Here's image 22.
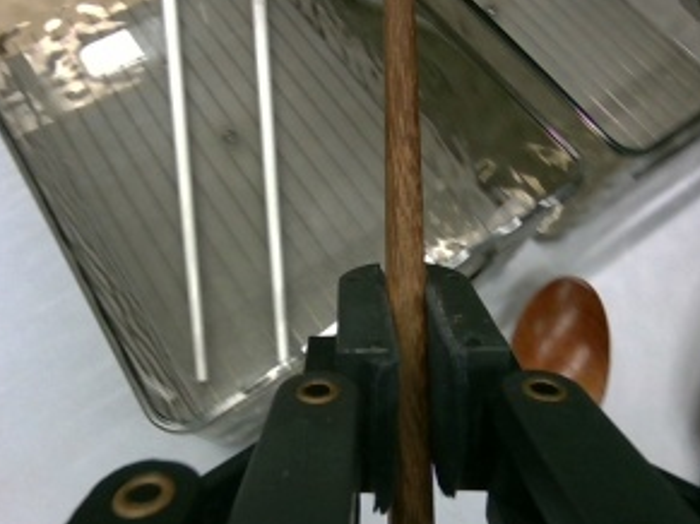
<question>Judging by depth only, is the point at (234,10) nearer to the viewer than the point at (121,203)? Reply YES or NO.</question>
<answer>NO</answer>
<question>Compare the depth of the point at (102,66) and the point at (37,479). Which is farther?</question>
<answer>The point at (102,66)</answer>
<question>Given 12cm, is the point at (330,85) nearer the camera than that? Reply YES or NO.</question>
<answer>NO</answer>
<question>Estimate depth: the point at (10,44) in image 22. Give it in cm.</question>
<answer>28.1cm</answer>
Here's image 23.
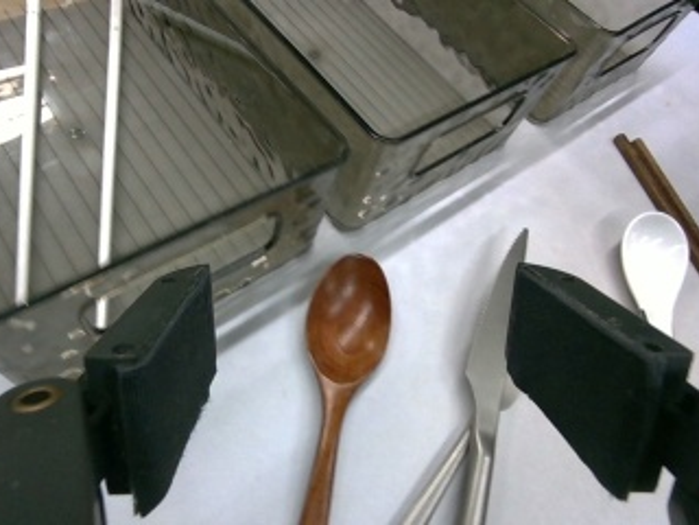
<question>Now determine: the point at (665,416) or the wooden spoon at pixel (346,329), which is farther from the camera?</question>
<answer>The wooden spoon at pixel (346,329)</answer>
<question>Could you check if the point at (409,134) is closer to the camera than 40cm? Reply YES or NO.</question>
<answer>YES</answer>
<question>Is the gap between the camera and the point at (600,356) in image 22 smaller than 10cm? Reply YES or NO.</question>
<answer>NO</answer>
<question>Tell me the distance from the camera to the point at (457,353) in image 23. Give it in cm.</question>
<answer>24.9cm</answer>
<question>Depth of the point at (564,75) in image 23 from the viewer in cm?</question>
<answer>31.7cm</answer>
